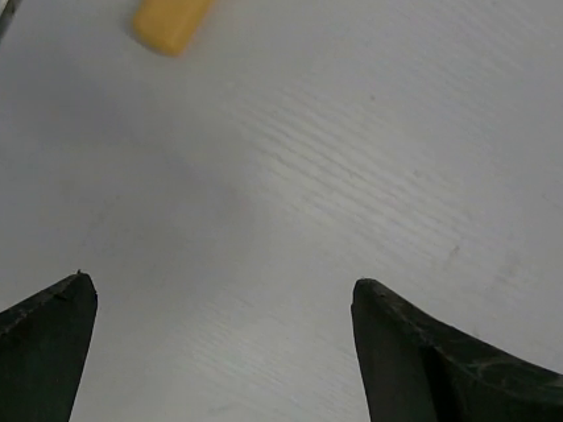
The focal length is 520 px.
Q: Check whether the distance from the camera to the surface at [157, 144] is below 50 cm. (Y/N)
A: Y
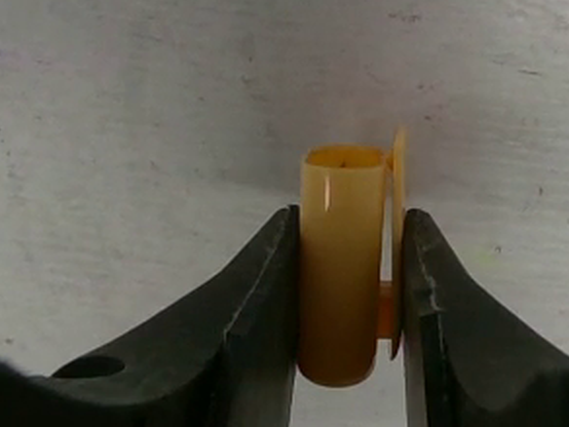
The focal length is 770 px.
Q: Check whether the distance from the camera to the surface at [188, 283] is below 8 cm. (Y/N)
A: N
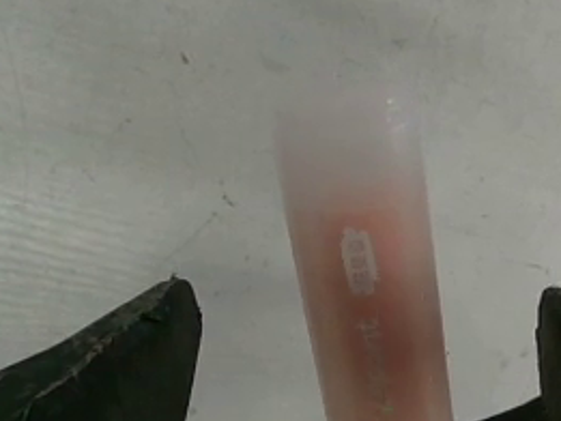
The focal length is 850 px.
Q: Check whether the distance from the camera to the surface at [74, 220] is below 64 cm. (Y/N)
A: Y
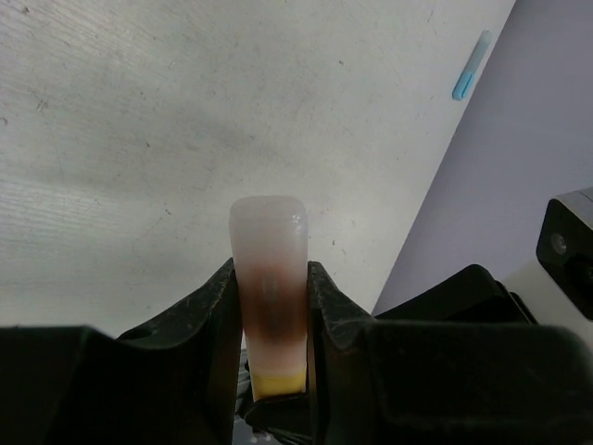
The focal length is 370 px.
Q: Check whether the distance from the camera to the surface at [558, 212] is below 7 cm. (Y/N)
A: N
